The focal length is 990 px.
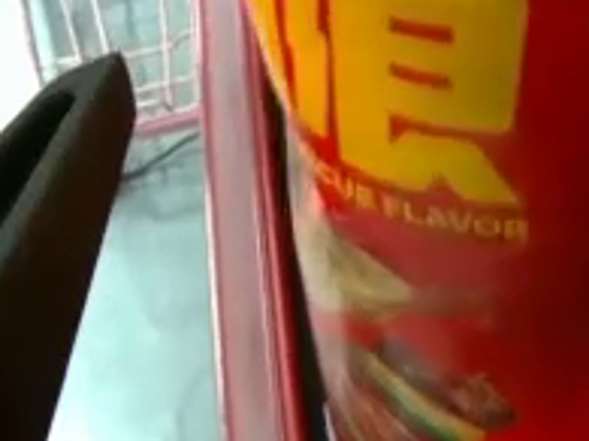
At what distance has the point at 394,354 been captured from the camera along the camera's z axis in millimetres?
119

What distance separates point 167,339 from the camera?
1286mm

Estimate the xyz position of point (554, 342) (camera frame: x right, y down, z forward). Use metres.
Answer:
(0.029, 0.014, 0.110)

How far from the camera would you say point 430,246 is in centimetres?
10.1

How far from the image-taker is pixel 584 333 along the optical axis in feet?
0.358

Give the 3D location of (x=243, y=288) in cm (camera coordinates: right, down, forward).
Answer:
(-1.1, 1.5, 23.4)

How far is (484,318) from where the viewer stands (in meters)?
0.108

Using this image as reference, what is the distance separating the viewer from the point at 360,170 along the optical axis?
3.80 inches

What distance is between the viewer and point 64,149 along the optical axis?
108 mm

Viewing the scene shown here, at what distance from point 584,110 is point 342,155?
0.024 meters

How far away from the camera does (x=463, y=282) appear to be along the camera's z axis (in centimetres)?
10.4

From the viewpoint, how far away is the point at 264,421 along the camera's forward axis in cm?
21.2

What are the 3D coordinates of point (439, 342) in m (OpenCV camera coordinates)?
(0.017, 0.014, 0.114)

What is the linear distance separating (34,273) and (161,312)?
121.9 centimetres
